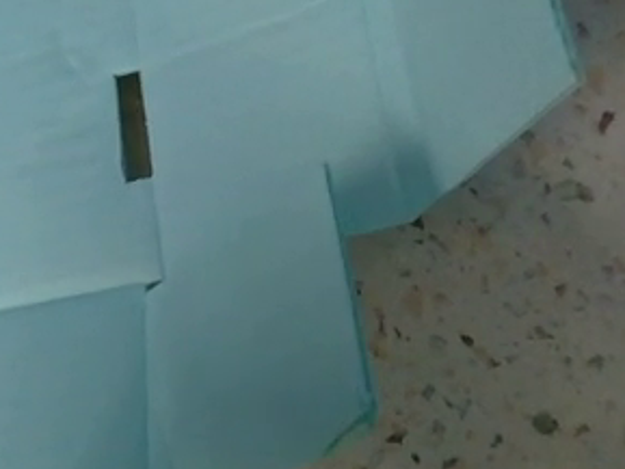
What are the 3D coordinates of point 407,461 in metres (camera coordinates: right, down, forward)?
(0.015, 0.037, 0.138)

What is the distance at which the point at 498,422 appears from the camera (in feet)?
0.450

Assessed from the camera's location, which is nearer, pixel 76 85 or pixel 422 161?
pixel 422 161

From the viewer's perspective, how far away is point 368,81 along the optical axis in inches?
5.60

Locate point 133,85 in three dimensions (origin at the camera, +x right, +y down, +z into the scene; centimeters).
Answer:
(-3.2, -2.7, 15.0)

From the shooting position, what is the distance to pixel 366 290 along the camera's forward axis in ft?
0.469

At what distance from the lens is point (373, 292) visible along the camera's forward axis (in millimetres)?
142

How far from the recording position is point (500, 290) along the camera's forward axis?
0.139 meters

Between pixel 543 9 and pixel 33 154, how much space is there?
9.6 cm

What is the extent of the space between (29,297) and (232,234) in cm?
4.3

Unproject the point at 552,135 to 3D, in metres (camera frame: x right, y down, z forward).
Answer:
(0.038, -0.016, 0.141)

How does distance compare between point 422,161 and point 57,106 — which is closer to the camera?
point 422,161

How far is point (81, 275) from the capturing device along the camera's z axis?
0.148 meters

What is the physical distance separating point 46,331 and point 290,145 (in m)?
0.054

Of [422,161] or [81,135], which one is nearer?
[422,161]

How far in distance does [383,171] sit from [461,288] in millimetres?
23

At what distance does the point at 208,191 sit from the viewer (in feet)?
0.463

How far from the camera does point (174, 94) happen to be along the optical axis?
14.8 centimetres

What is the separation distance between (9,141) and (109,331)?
0.042 m

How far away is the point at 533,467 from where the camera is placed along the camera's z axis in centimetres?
13.5

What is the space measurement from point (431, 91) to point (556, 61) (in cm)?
3.4
